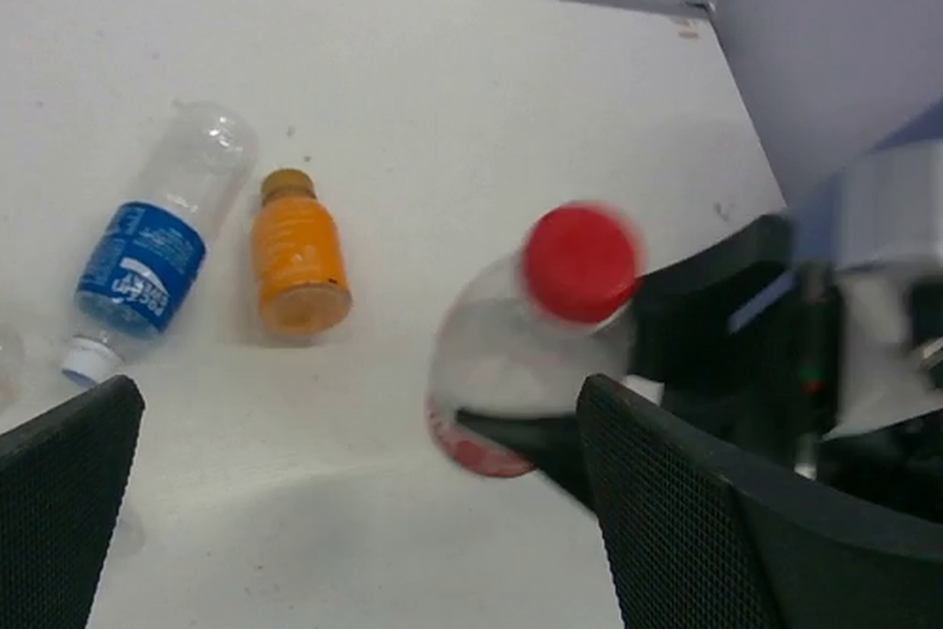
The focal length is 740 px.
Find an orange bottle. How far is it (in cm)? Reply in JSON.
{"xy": [305, 296], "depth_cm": 47.9}
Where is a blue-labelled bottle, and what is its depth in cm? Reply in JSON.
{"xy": [145, 262], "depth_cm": 44.7}
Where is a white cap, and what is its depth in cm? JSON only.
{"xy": [91, 362], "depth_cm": 43.1}
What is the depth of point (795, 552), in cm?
7.4
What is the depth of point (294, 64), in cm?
62.4
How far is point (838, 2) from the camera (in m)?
0.777
